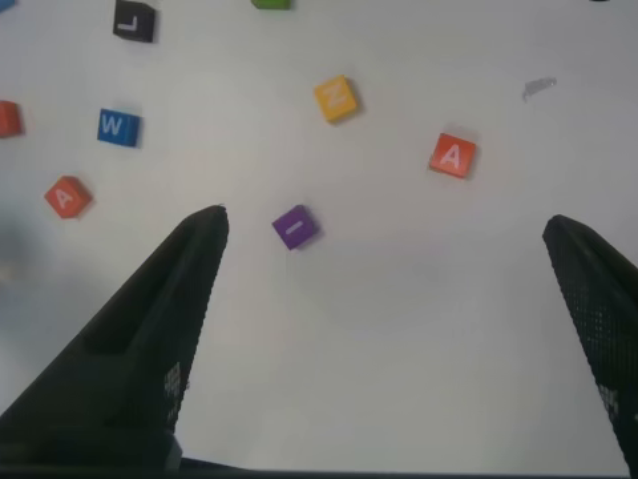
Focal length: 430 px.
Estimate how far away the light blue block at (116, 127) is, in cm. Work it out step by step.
Actual size ≈ 3.4 cm
Edges: (99, 124), (137, 132)
Size in pixels = sqrt((137 - 99)^2 + (132 - 124)^2) = 39 px
Distance = focal length * actual size / size in pixels = 430 * 3.4 / 39 = 37.5 cm
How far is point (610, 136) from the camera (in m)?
0.35
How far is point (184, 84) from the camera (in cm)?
39.4
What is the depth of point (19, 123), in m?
0.42
